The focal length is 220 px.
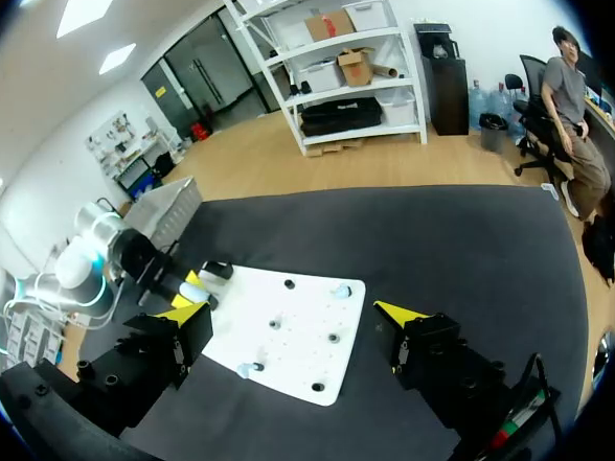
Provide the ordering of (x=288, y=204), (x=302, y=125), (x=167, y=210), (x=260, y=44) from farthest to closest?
(x=260, y=44)
(x=302, y=125)
(x=167, y=210)
(x=288, y=204)

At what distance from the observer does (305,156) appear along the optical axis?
2.06m

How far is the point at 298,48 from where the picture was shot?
4.165 feet

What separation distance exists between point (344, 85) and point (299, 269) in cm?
170.1

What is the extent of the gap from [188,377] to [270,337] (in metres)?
0.16

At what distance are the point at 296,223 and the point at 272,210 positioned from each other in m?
0.08

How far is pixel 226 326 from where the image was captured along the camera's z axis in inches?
11.47

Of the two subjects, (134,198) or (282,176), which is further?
(134,198)

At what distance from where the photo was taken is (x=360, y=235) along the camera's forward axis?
1.071ft

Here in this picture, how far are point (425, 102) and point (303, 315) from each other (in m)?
2.25

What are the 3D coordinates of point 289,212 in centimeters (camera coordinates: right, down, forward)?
(-3.4, -3.4, 41.6)

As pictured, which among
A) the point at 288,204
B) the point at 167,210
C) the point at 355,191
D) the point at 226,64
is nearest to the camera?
the point at 355,191

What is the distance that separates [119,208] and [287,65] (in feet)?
12.26

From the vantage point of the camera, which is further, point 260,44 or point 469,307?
point 260,44

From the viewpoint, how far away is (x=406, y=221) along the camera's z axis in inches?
12.28

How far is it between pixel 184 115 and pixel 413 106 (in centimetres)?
432.3

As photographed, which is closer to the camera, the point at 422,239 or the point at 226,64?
the point at 422,239

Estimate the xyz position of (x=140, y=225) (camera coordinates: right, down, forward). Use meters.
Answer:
(-0.600, -0.018, 0.634)

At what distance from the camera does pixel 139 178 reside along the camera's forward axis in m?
3.17

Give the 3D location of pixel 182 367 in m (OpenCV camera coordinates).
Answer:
(-0.048, 0.054, 0.064)

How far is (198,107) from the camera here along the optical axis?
11.500 ft

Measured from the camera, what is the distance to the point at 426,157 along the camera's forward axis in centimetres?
147.8

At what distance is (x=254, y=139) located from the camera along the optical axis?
2.88 m
